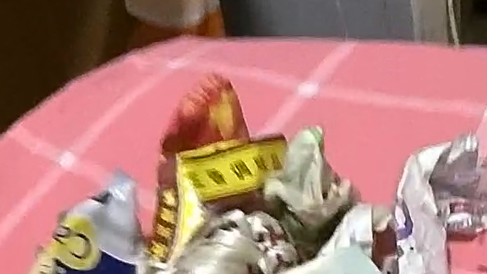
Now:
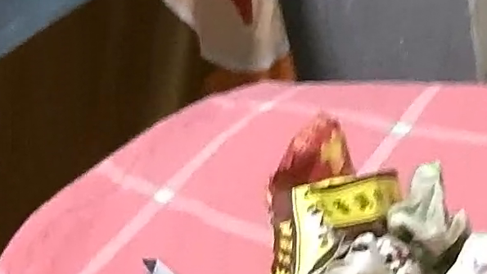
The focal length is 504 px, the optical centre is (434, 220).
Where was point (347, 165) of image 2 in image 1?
[240, 128]
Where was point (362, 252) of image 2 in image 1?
[231, 230]
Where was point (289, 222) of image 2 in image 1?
[172, 191]
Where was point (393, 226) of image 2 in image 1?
[268, 198]
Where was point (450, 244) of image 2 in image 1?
[328, 218]
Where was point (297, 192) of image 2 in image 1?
[178, 159]
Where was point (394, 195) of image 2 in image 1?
[278, 162]
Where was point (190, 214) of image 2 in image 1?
[90, 179]
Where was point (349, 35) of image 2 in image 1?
out of view
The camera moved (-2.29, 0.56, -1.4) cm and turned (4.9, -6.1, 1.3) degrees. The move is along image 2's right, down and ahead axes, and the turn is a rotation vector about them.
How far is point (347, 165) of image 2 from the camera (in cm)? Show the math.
In image 1: (240, 128)
Lens distortion: too large to triangulate
Depth by eye ≈ 22.8 cm
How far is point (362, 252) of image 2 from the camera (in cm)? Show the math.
In image 1: (231, 230)
Lens distortion: too large to triangulate
Depth by eye ≈ 16.9 cm
